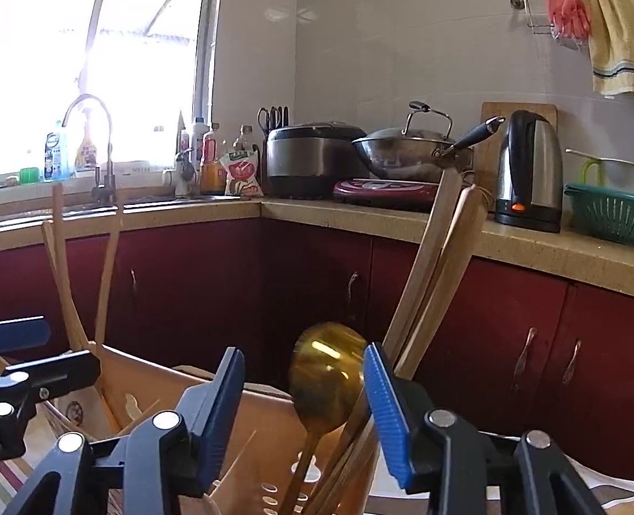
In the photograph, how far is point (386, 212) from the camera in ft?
2.115

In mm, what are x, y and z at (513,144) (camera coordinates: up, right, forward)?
(209, 359, 511)

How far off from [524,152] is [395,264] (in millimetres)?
328

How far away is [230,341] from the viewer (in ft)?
2.858

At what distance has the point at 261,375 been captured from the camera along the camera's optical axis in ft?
3.164

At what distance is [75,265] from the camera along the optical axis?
1.825 ft

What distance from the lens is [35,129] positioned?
0.872 metres

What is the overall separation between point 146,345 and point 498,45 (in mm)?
1361

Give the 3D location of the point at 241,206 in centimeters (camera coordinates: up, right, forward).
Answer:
(12.8, -18.9, 82.3)

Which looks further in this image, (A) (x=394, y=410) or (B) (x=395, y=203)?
(B) (x=395, y=203)

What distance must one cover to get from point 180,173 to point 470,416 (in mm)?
1163

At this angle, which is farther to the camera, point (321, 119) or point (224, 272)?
point (321, 119)

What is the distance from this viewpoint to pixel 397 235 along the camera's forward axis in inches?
22.47

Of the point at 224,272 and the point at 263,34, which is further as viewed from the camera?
the point at 263,34

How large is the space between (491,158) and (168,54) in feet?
4.519

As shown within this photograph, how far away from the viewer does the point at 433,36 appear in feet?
3.252

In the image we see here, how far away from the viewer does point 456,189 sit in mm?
113
